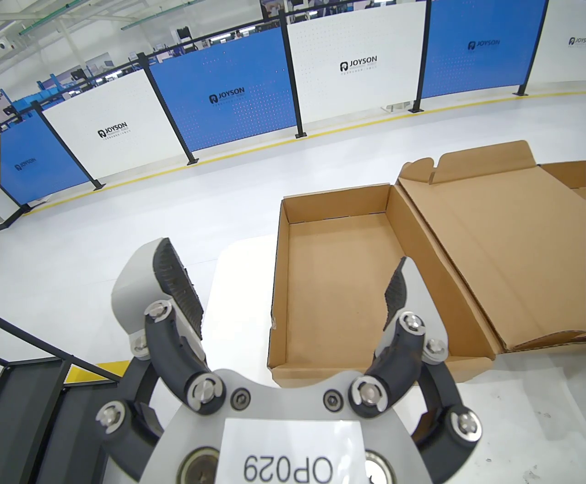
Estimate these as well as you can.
lens-to-surface at (365,341) distance = 0.28 m
the surface at (365,341) distance from the surface at (330,107) = 2.75 m
distance camera to the surface at (496,87) = 2.29 m
3D distance between the surface at (111,330) and the surface at (257,140) = 2.38 m
